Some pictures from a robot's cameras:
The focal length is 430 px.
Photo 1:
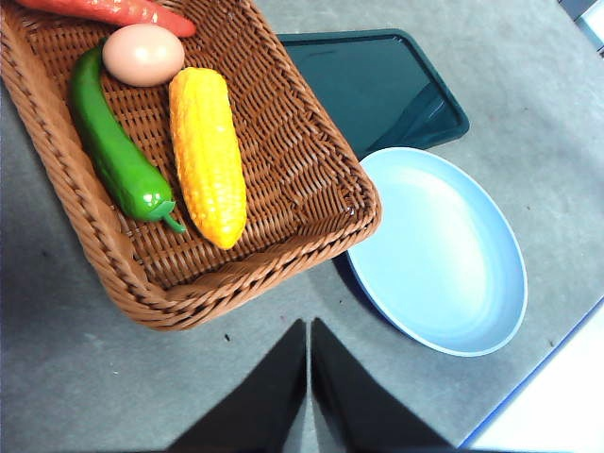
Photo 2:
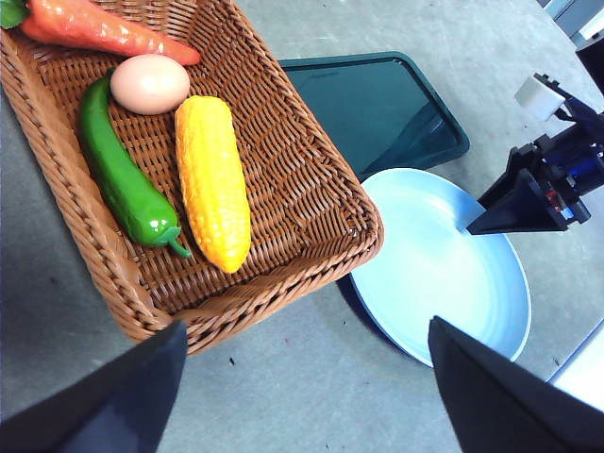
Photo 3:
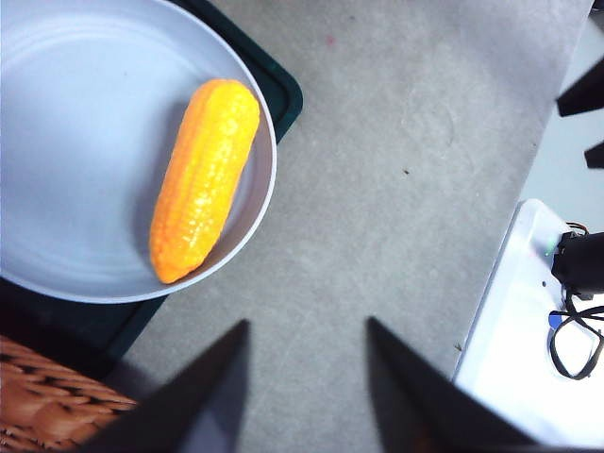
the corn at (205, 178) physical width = 4.3 cm
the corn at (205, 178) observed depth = 25.9 cm
